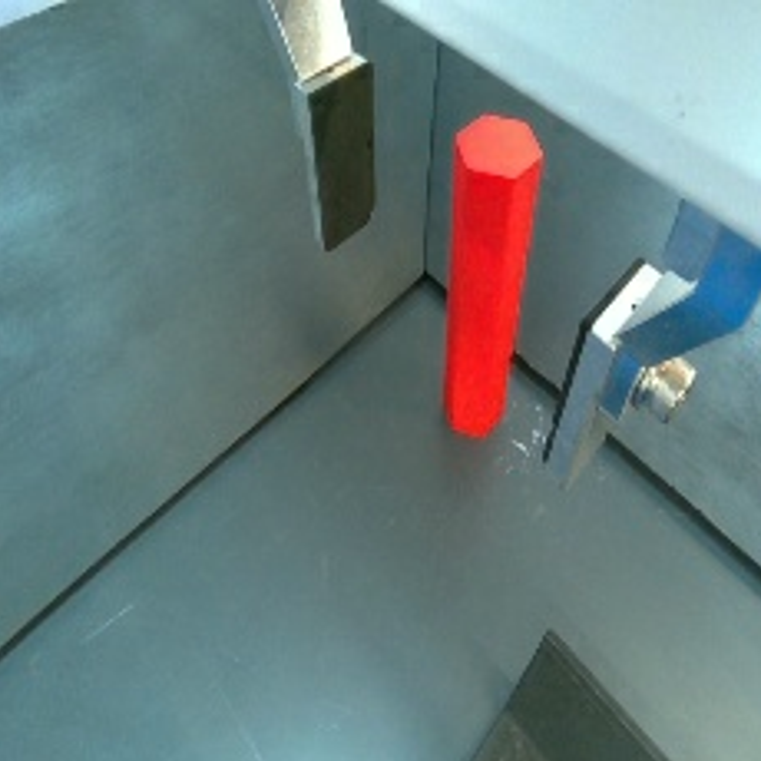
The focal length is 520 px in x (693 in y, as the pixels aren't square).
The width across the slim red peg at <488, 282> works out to 39 millimeters.
